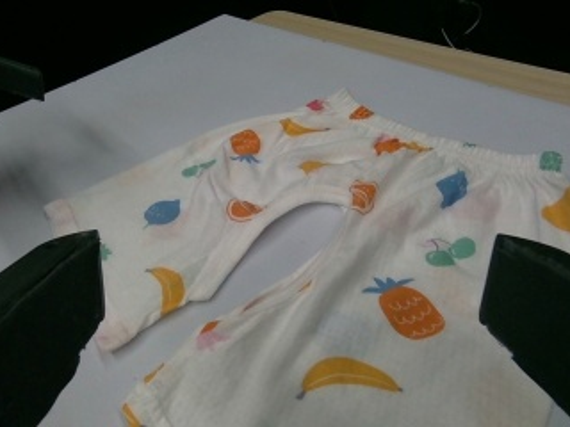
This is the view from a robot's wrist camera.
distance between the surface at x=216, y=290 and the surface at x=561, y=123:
28.9 cm
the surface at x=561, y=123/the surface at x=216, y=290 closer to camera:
the surface at x=216, y=290
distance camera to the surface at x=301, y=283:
22.3 cm
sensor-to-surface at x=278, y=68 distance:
43.6 cm
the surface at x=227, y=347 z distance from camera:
19.8 cm
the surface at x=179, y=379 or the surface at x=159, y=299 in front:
the surface at x=179, y=379
